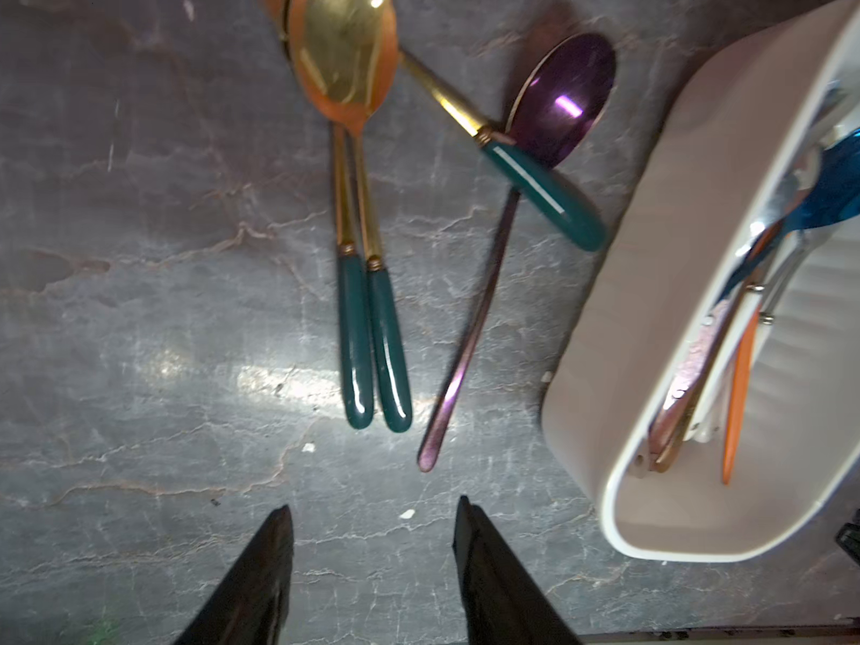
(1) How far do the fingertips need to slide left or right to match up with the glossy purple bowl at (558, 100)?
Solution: Right: 7.4 cm.
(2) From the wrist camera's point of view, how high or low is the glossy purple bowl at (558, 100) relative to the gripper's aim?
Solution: Up: 9.6 cm.
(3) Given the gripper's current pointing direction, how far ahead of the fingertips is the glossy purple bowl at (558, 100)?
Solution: About 10.6 cm.
